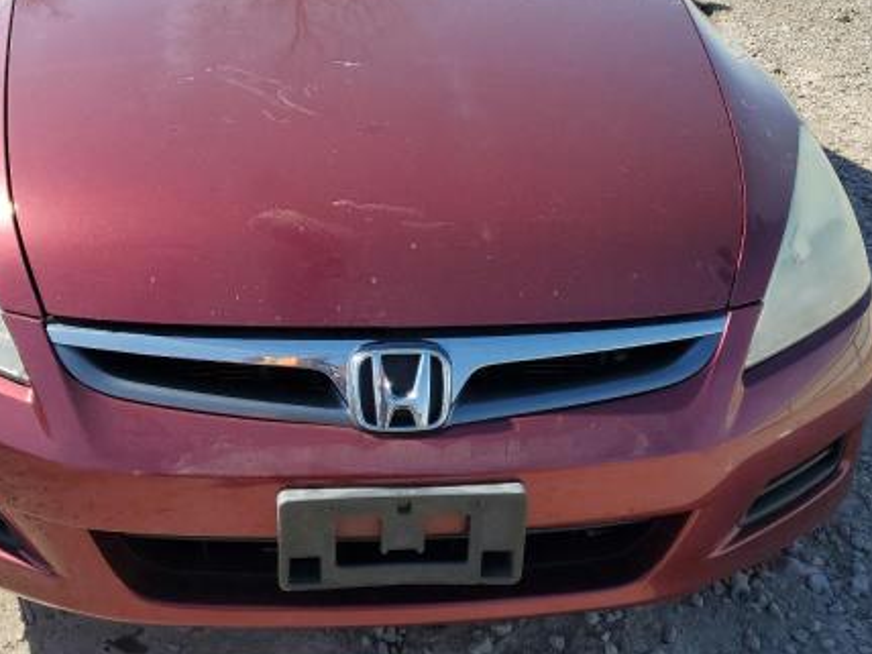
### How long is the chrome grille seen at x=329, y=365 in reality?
3.2 feet

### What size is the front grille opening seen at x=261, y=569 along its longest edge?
2.8 feet

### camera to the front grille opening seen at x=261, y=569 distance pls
6.9 feet

